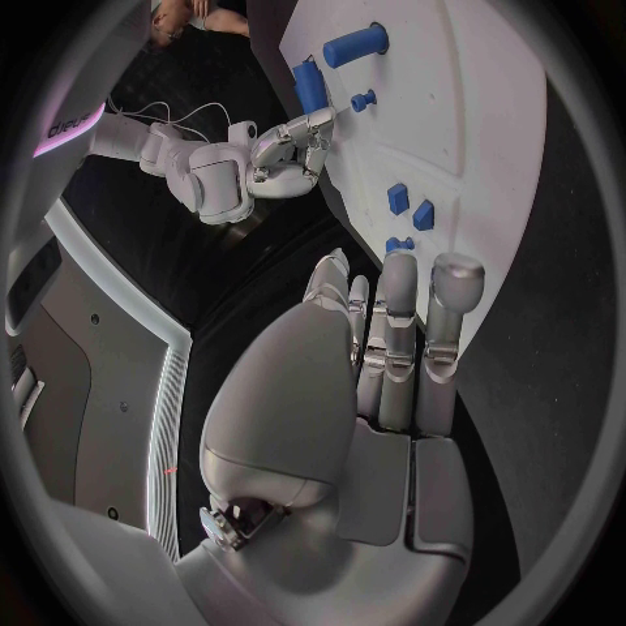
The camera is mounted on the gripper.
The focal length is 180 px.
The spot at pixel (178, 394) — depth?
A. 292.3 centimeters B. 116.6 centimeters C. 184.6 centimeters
B
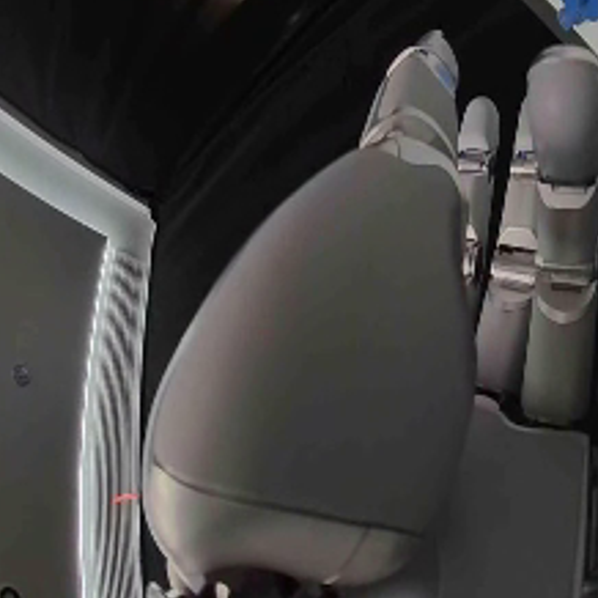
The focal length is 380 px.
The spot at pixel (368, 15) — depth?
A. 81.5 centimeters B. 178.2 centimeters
A
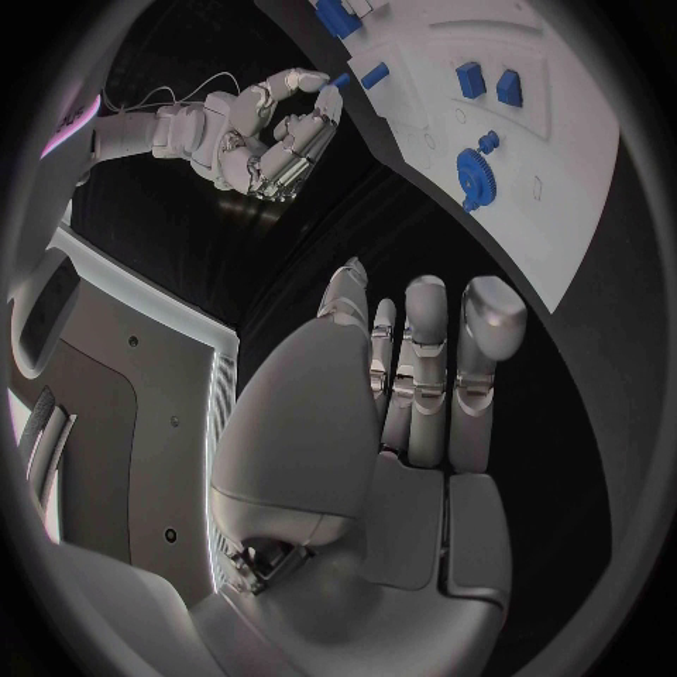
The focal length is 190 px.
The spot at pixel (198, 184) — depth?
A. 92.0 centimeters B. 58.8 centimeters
B
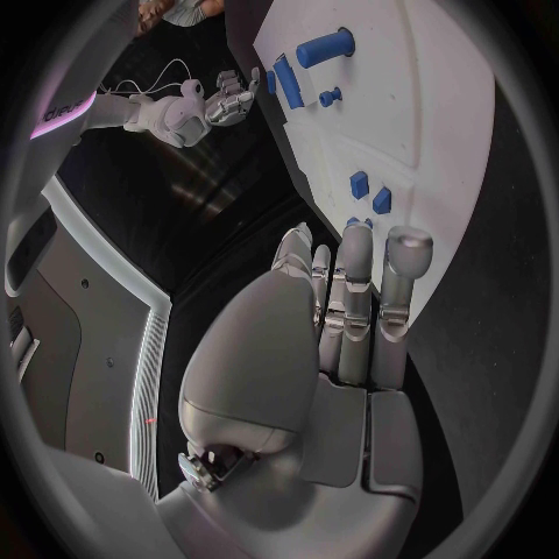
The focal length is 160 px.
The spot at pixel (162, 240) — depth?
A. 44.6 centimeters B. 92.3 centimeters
B
